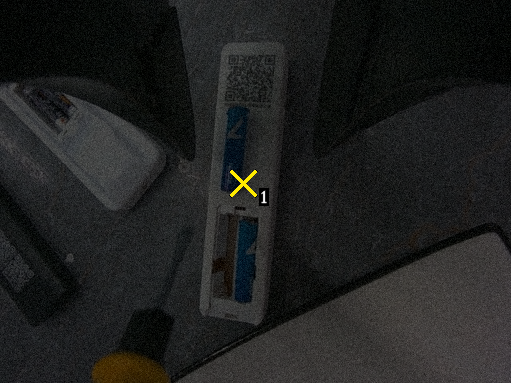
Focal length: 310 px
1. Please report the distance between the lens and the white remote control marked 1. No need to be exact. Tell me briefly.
Roughly 16 centimeters from the viewpoint.
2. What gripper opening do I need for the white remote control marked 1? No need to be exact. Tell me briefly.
4 centimeters wide.
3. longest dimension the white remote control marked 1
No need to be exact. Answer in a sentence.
My estimate is 15 centimeters.
